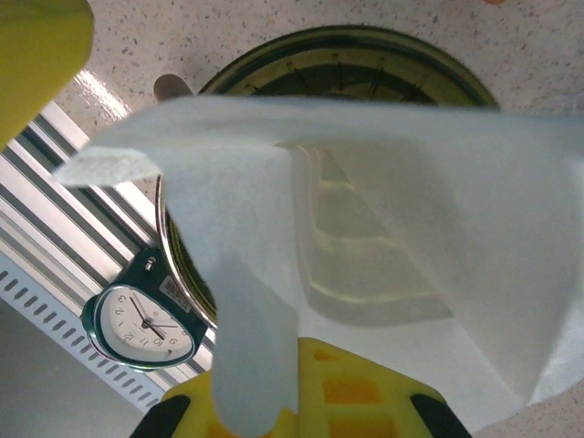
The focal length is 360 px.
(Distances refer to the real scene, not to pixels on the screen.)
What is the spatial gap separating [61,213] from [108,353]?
123 millimetres

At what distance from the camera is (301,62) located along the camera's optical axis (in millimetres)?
116

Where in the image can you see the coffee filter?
[365,211]

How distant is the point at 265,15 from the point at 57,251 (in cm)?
26.0

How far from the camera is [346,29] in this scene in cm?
10.9

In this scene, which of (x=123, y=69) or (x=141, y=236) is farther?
(x=141, y=236)

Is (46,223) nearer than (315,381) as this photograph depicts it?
No

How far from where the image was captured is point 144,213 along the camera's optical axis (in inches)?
11.79

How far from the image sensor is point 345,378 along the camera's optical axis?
0.07 metres

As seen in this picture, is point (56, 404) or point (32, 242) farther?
point (56, 404)

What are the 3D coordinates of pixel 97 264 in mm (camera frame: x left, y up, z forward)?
(174, -37, 315)

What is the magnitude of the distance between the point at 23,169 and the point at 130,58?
0.13m

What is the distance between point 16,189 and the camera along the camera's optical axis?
0.29 m

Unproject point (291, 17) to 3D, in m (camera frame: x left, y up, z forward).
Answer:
(0.001, 0.144, 0.249)

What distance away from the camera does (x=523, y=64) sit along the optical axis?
260 millimetres

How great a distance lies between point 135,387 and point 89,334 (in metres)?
0.11

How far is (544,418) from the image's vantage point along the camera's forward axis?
0.38m

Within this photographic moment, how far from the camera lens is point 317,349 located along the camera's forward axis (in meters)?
0.08
